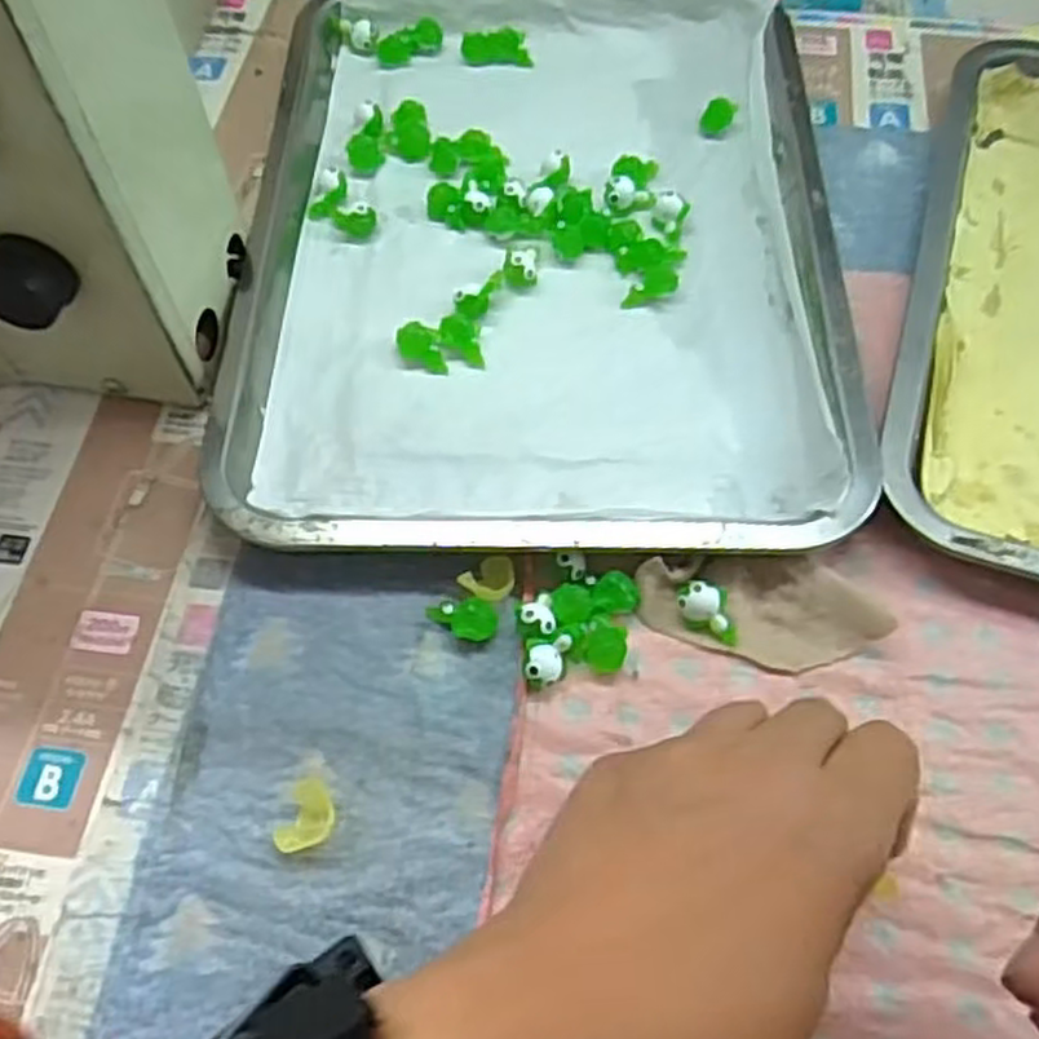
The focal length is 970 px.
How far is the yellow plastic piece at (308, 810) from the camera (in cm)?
32.6
